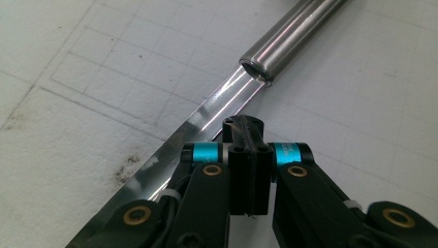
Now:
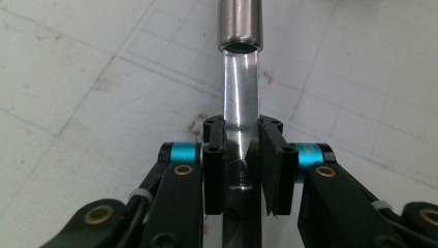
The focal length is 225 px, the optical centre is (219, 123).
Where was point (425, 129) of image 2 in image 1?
[391, 168]
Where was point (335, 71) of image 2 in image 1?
[290, 99]
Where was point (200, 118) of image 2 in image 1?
[131, 161]
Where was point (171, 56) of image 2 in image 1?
[101, 84]
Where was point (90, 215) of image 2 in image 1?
on the gripper
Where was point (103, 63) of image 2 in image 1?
[20, 95]
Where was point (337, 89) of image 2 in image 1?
[292, 121]
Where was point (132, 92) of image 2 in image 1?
[52, 131]
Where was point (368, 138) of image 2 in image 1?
hidden
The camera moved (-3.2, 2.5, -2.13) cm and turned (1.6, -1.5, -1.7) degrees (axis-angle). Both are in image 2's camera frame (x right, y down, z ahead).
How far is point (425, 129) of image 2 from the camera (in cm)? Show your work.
In image 1: (391, 168)
Lens distortion: small
With the camera's turn undone = (391, 168) rotated by (-1.6, 1.5, 1.7) degrees = (400, 181)
Shift in y = 181 − 129 = 52 px
Pixels from centre = 181 − 123 = 58 px
Depth = (focal length × move down − pixels from centre × move ahead) ÷ shift = (225 × 2.5 − 58 × (-2.13)) ÷ 52 = (562.5 − (-123.54)) ÷ 52 = 686.04 ÷ 52 = 13.2 cm
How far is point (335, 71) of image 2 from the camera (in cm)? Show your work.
In image 1: (290, 99)
Lens distortion: small
With the camera's turn undone = (290, 99) rotated by (-1.6, 1.5, 1.7) degrees = (297, 107)
Shift in x = 297 − 335 = -38 px
Pixels from centre = 297 − 219 = 78 px
Depth = (focal length × move right − pixels from centre × move ahead) ÷ shift = (225 × (-3.2) − 78 × (-2.13)) ÷ (-38) = (-720 − (-166.14)) ÷ (-38) = -553.86 ÷ (-38) = 14.6 cm
